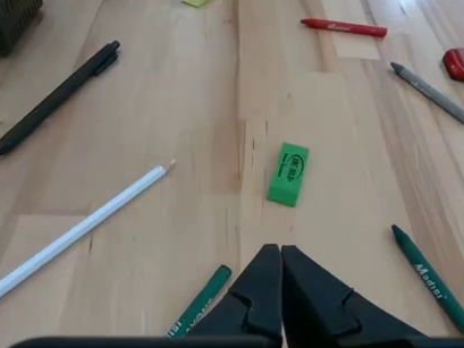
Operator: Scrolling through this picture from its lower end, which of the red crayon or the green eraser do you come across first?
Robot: the green eraser
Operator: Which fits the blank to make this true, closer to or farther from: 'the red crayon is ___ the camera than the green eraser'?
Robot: farther from
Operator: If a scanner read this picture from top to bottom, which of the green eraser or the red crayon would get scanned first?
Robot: the red crayon
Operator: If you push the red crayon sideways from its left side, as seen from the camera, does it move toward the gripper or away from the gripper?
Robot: away from the gripper
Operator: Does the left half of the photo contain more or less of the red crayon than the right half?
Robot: less
